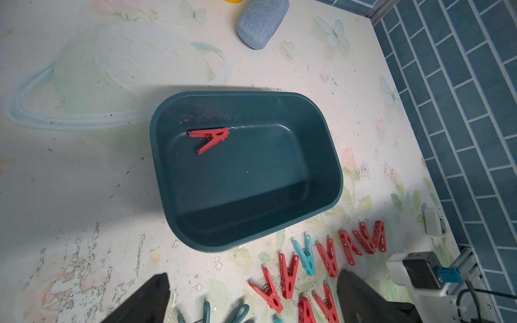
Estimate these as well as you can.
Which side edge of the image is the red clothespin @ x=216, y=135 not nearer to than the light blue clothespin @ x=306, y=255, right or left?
right

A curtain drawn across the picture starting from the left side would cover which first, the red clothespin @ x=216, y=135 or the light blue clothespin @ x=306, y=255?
the red clothespin

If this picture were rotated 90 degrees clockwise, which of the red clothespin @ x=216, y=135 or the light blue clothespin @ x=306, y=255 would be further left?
the light blue clothespin

